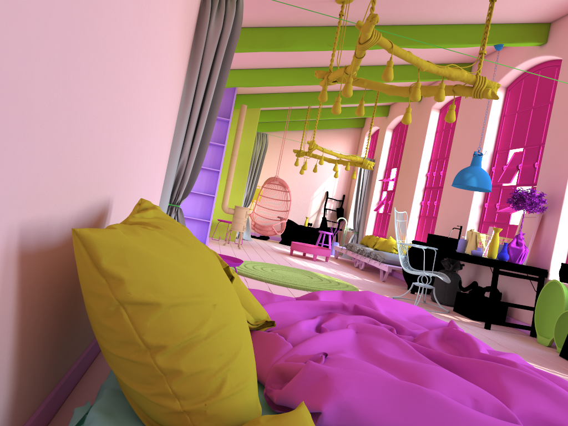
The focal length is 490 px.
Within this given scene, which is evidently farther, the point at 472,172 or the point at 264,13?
the point at 472,172

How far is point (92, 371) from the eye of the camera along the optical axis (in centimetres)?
225

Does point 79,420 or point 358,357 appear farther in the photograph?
point 358,357

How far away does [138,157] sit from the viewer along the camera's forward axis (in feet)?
8.61

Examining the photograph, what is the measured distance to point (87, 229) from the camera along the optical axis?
115 cm

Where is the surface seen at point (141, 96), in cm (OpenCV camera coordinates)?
(-69, -59, 237)

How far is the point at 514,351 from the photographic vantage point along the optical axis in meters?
4.70

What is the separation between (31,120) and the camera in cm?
108

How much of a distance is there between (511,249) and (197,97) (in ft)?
13.6

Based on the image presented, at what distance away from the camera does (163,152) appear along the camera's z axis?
377 cm

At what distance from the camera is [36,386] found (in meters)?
1.52

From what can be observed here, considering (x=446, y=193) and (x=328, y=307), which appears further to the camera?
(x=446, y=193)

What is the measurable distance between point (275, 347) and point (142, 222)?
76 centimetres

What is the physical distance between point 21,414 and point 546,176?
252 inches

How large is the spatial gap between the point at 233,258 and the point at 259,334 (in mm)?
1842

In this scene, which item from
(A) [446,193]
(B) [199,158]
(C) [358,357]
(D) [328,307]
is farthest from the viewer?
(A) [446,193]

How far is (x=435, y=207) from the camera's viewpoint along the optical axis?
31.4 ft

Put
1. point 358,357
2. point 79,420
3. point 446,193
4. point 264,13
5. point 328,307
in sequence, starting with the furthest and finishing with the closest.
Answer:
point 446,193 → point 264,13 → point 328,307 → point 358,357 → point 79,420

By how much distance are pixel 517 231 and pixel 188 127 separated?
4.57m

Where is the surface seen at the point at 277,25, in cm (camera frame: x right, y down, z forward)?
(-9, -241, 612)

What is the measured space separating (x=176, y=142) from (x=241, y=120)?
18.2ft

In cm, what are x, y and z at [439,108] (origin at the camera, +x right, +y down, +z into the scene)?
(321, -226, 1015)

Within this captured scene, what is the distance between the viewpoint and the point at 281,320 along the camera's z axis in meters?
2.37
